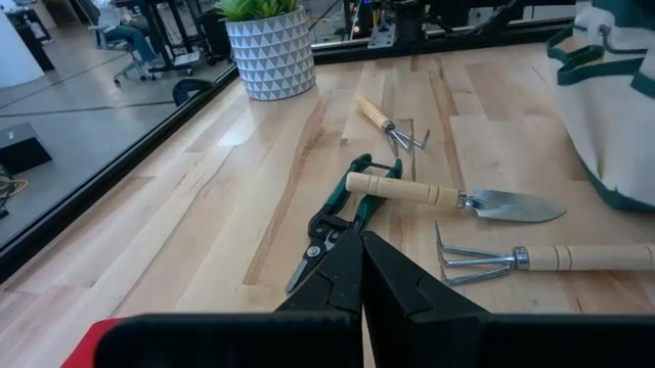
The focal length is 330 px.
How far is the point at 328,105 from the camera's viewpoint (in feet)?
1.675

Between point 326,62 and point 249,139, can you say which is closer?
point 249,139

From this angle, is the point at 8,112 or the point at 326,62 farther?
the point at 8,112

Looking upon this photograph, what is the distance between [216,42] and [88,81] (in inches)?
76.11

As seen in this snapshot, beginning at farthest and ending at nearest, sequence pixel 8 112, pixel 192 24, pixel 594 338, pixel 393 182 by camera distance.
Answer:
1. pixel 192 24
2. pixel 8 112
3. pixel 393 182
4. pixel 594 338

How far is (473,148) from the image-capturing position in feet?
1.161

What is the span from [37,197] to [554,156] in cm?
298.1

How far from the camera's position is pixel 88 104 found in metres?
3.801

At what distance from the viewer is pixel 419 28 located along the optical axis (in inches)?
25.15

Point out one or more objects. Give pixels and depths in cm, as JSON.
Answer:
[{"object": "small wooden-handled fork", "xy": [392, 125], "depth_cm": 40.3}, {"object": "green-handled pruners", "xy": [336, 221], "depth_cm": 28.0}, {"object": "wooden-handled metal trowel", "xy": [466, 196], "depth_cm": 27.2}, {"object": "wooden-handled rake", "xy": [532, 259], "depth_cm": 21.6}]

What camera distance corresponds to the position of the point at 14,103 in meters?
4.147

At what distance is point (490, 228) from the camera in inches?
10.22

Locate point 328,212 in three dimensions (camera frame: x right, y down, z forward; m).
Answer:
(-0.002, 0.022, 0.292)

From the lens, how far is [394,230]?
274 millimetres

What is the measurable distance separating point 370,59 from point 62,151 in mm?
3256

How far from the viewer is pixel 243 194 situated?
0.350m

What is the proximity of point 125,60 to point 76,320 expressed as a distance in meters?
5.924

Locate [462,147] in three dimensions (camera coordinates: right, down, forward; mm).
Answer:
(143, -43, 359)
